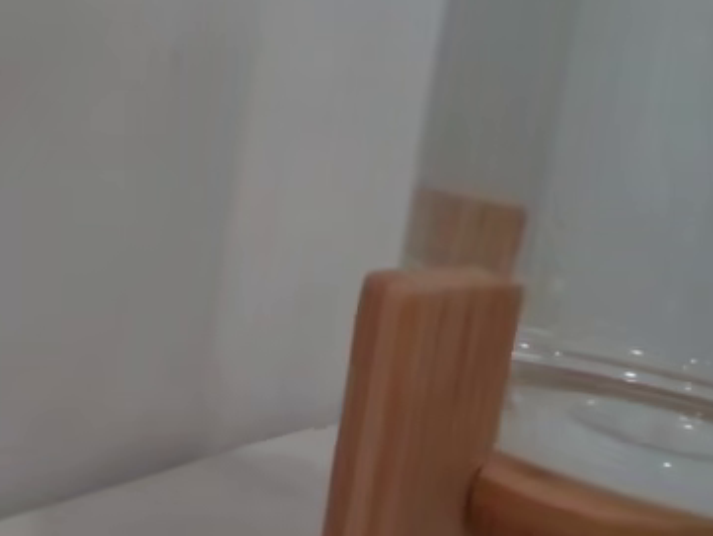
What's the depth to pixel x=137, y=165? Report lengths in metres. It's about 0.438 metres away.
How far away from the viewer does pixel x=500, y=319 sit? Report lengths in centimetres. 24.2 centimetres from the camera.
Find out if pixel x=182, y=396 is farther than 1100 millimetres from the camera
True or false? False
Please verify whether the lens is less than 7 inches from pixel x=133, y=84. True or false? False
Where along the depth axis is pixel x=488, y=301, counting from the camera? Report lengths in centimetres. 23.9 centimetres, roughly.
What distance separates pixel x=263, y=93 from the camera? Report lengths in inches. 19.0 inches, roughly.
